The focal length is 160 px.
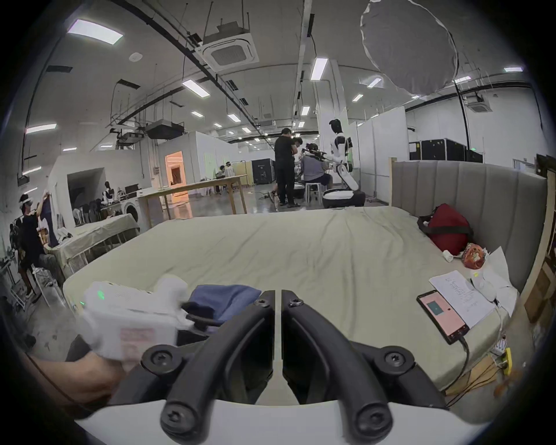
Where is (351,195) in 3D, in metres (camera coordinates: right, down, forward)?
(1.147, -0.422, 2.378)

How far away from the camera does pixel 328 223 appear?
86.8cm

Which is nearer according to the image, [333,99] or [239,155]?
[333,99]

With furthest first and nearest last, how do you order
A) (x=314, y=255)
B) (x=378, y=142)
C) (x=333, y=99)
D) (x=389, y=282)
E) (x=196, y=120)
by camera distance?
(x=196, y=120) → (x=333, y=99) → (x=378, y=142) → (x=314, y=255) → (x=389, y=282)

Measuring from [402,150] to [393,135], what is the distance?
360 mm

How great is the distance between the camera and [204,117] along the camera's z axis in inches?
275.41

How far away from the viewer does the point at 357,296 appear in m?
0.35

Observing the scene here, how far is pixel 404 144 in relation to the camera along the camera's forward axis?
1.88 metres

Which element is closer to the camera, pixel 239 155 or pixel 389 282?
pixel 389 282

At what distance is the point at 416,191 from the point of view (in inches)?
29.14

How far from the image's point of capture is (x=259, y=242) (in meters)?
0.72

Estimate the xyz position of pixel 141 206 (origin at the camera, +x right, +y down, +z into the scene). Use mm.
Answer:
(-2273, -276, 2107)

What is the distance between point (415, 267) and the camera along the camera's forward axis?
389 mm

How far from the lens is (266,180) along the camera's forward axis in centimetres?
820.9

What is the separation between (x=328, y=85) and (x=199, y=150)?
19.647 ft

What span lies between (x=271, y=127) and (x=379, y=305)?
927.5cm

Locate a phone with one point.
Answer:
[441, 315]

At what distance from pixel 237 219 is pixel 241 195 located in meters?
1.61
